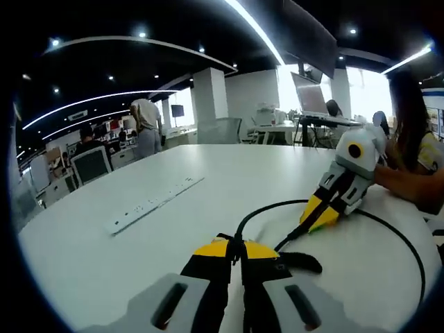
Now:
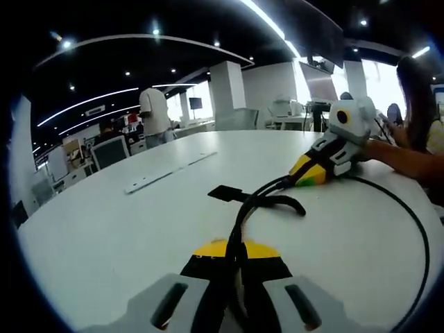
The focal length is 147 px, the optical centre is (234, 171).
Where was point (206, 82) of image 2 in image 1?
[188, 88]
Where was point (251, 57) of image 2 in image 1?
[235, 64]
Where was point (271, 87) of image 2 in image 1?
[254, 95]
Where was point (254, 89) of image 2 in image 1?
[237, 97]
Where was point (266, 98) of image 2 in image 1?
[249, 106]
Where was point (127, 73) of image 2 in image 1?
[111, 78]
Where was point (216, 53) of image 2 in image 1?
[200, 59]
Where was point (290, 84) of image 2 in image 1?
[273, 92]
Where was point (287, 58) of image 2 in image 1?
[271, 65]
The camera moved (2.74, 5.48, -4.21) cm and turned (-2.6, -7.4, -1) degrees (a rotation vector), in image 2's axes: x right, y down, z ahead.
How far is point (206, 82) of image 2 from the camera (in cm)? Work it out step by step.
Same point in image 1: (188, 88)
Lens distortion: too large to triangulate
Estimated depth ~ 480.2 cm
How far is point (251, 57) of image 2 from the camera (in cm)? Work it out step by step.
Same point in image 1: (235, 64)
Lens distortion: too large to triangulate
Estimated depth ~ 334.6 cm
